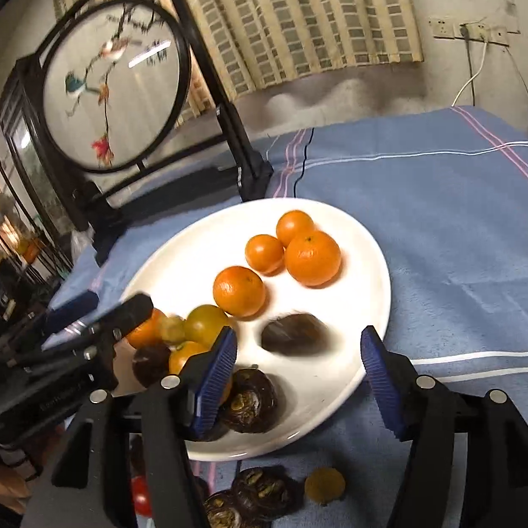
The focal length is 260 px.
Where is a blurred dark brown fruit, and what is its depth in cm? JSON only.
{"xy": [293, 333], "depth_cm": 15.4}
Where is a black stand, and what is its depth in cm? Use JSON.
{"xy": [111, 86], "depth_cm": 23.8}
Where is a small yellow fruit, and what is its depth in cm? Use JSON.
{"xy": [324, 484], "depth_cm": 10.0}
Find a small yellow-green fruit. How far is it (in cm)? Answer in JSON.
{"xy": [172, 328], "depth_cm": 18.5}
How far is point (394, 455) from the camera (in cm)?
11.3
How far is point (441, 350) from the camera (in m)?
0.147
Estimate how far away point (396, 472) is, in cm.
10.4
